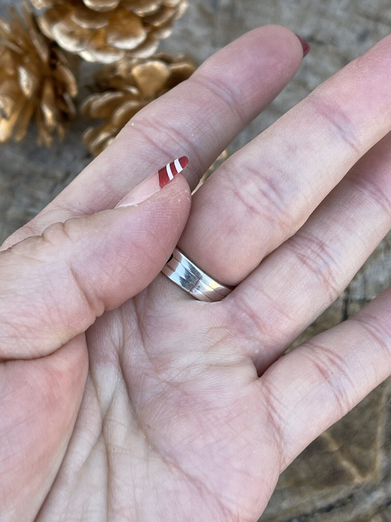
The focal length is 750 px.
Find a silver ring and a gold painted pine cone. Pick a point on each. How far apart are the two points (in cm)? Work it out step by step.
Silver ring: pixel (194, 279), depth ≈ 18.4 cm
Gold painted pine cone: pixel (129, 93), depth ≈ 23.1 cm
Offset across the image ≈ 5.9 cm
Depth offset = 23.1 - 18.4 = 4.7 cm
Distance = sqrt(offset across the image^2 + depth offset^2) = sqrt(5.9^2 + 4.7^2) = 7.5 cm
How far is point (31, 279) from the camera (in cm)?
16.2
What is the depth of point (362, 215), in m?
0.189
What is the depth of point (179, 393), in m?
0.173
